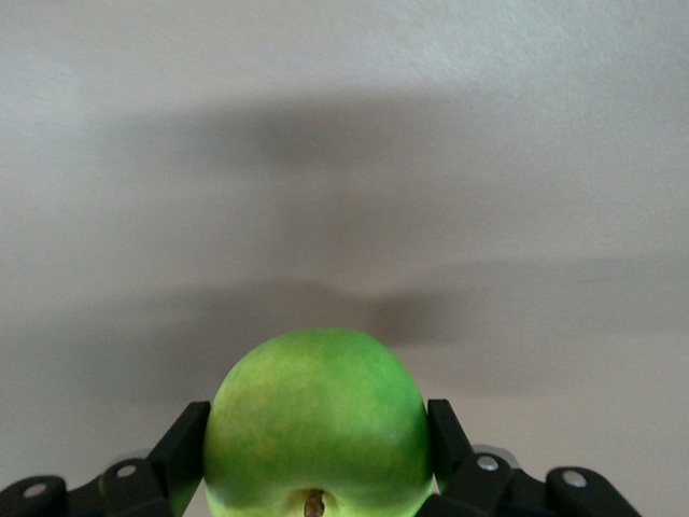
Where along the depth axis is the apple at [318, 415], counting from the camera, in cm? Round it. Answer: 12 centimetres
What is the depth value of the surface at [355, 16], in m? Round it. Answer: 0.17 metres
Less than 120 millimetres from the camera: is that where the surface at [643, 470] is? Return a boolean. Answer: False
